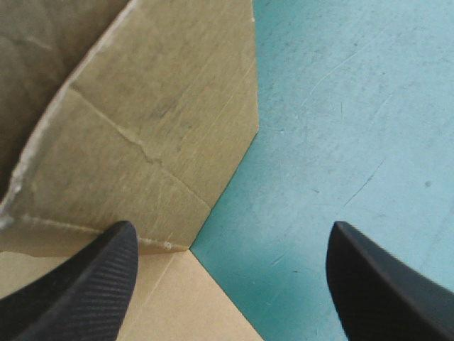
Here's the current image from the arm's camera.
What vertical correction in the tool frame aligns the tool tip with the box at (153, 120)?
4.3 cm up
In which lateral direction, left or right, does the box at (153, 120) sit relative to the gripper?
Left
